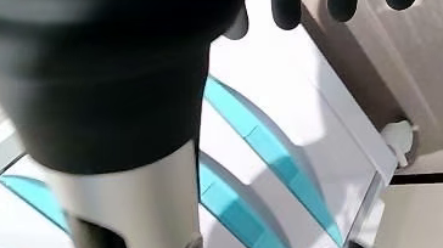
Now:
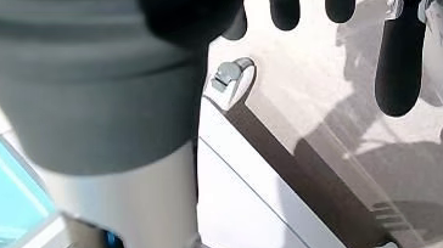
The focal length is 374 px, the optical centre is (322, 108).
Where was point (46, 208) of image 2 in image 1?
hidden
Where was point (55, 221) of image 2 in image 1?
hidden
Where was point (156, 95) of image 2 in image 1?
on the gripper
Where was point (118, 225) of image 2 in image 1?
on the gripper
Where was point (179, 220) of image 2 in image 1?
on the gripper
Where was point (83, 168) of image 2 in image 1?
on the gripper
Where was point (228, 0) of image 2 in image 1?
on the gripper
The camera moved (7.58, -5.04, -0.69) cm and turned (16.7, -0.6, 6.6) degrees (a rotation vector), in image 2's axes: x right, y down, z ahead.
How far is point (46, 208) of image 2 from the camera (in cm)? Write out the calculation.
In image 1: hidden, so can't triangulate
Depth ≈ 53.6 cm
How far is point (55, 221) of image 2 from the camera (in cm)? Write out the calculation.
In image 1: hidden, so can't triangulate
Depth ≈ 50.0 cm
